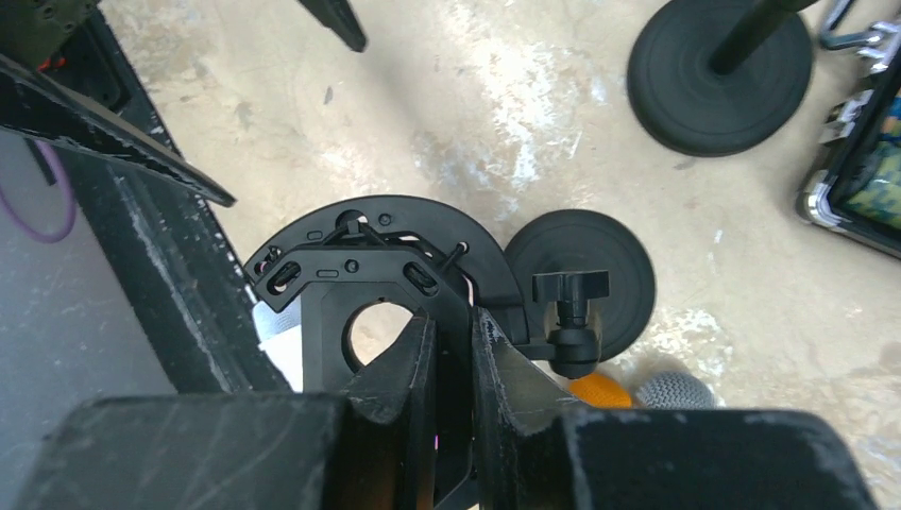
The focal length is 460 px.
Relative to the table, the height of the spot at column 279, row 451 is 30.8 centimetres.
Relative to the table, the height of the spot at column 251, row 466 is 30.9 centimetres.
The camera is 33.9 centimetres above the table.
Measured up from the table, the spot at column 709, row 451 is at 30.1 centimetres.
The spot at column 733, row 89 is 1.9 centimetres above the table.
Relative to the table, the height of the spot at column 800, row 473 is 30.1 centimetres.
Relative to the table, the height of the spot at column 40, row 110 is 23.5 centimetres.
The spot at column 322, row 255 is 22.0 centimetres above the table.
